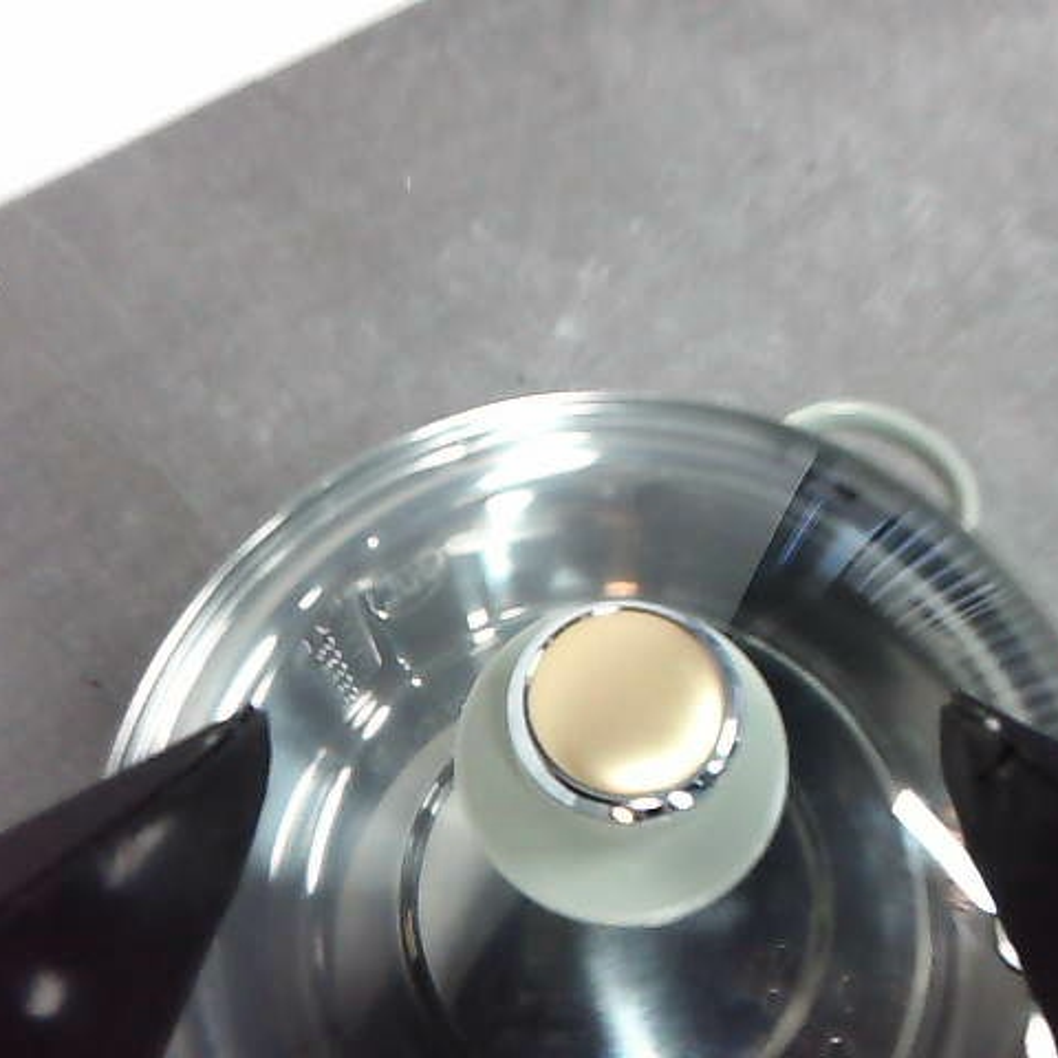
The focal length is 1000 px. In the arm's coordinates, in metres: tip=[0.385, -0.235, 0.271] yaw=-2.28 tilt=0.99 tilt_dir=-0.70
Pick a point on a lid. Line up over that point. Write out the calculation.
Lid: pixel (378, 935)
Going straight down, the gripper lands at: (611, 897)
Gap right in the image ~ -0.072 m
Gap up in the image ~ 0.023 m, after correcting for the viewing angle (in raw pixels, the point is below the landing spot)
Image right, in the arm's axes = (cos(yaw), sin(yaw)) = (cos(-2.28), sin(-2.28)) = (-0.651, -0.759)
Image up, in the arm's axes = (-sin(yaw), cos(yaw)) = (0.759, -0.651)
Move = gap right * image right + gap up * image up = -0.072 * (-0.651, -0.759) + 0.023 * (0.759, -0.651) = (0.064, 0.040) m
Goal = tip + move = (0.385, -0.235) + (0.064, 0.040) = (0.449, -0.195) m
Length of the move = sqrt(0.064**2 + 0.040**2) = 0.075 m
Lined up before the move (within 0.02 m)? 0.075 >= 0.02, so no
